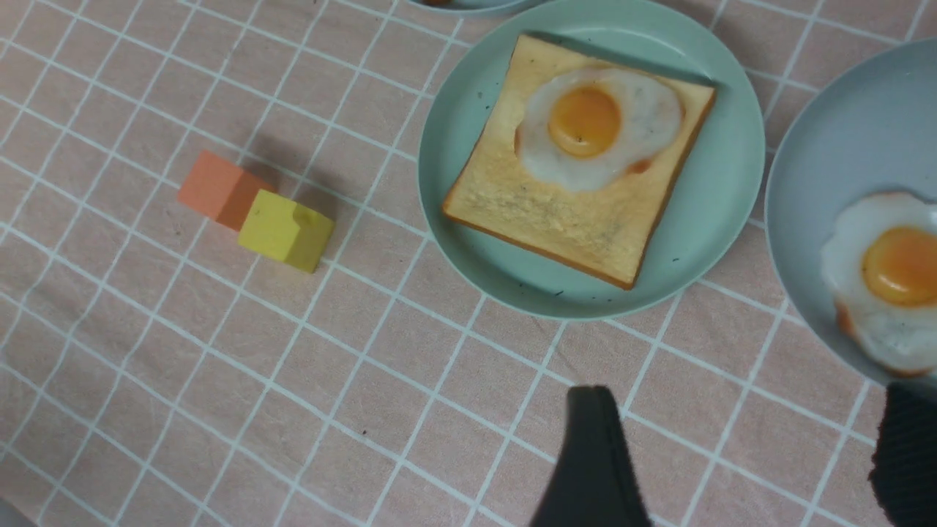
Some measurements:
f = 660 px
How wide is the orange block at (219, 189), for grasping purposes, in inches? ~1.6 in
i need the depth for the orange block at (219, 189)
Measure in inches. ~15.5 in
